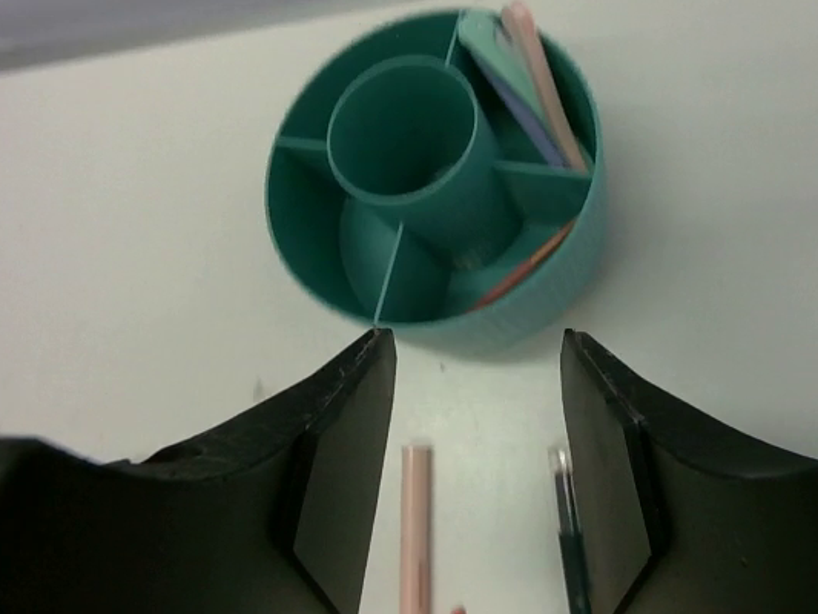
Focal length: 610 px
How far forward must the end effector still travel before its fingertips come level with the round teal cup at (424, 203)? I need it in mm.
91

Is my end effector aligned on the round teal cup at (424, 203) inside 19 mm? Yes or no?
No.

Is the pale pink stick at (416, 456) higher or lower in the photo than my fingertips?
Lower.

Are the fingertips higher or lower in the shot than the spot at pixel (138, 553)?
Higher.

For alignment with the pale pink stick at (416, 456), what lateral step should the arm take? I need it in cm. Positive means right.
-3.0

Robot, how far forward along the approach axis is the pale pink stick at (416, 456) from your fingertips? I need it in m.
0.043

